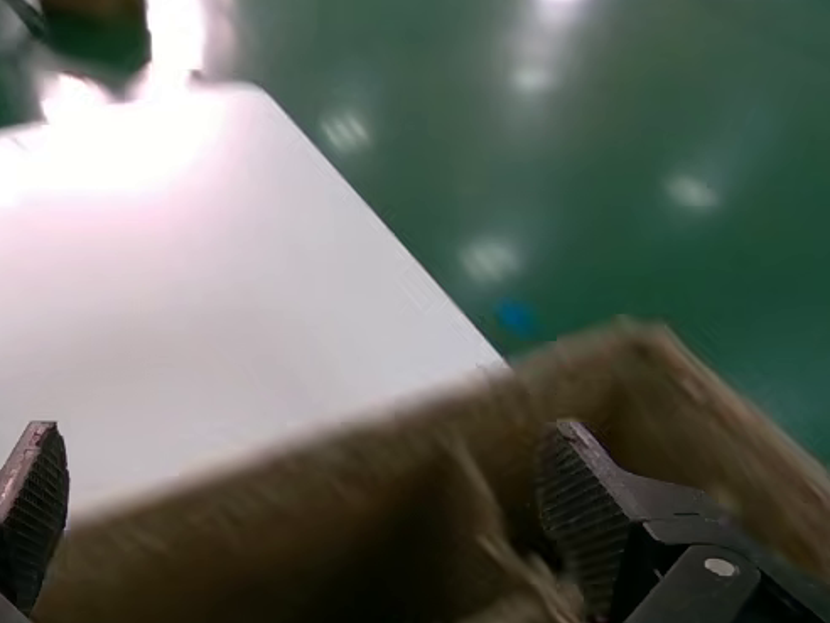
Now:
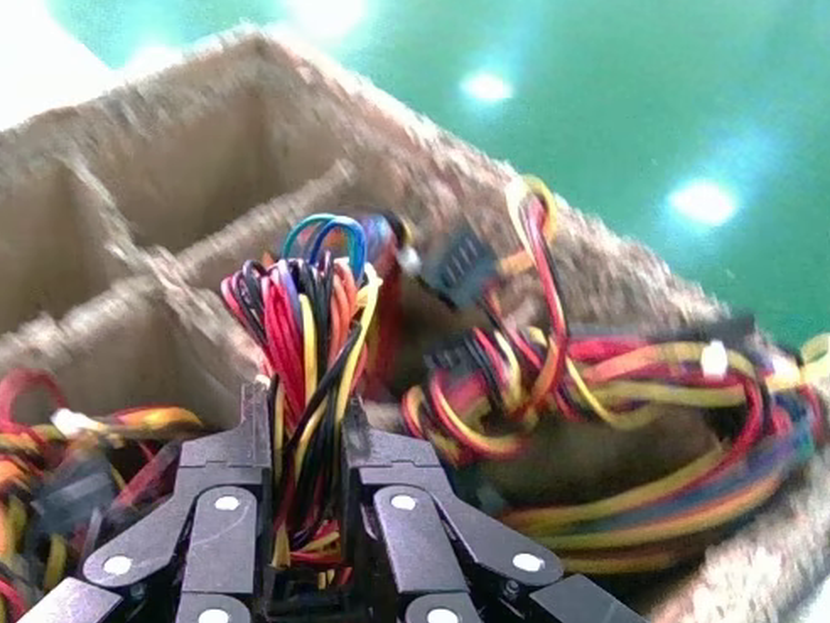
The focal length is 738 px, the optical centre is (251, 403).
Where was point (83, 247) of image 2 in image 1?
[438, 515]
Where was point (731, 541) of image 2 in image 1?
out of view
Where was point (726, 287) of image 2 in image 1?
out of view
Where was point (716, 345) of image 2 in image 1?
out of view
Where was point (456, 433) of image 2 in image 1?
out of view
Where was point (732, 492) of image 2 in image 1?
out of view
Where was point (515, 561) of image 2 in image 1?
on the gripper
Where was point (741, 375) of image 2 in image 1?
out of view
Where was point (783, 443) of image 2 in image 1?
out of view
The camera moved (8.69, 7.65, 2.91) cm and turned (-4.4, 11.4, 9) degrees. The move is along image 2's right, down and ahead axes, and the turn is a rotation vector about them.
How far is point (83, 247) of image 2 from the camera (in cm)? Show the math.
Same point in image 1: (438, 515)
Lens distortion: small
Without the rotation = (438, 515) rotated by (4.4, -11.4, -9) degrees = (297, 437)
Shift in x = 297 - 83 = 214 px
Pixels from centre = 297 - 251 = 46 px
Depth = (focal length * move right - pixels from centre * move ahead) / shift = (738 * 8.69 - 46 * 2.91) / 214 = (6413.22 - 133.86) / 214 = 6279.36 / 214 = 29.3 cm
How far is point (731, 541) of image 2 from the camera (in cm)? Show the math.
Same point in image 1: out of view, so can't triangulate
Estimated depth ~ 17.8 cm
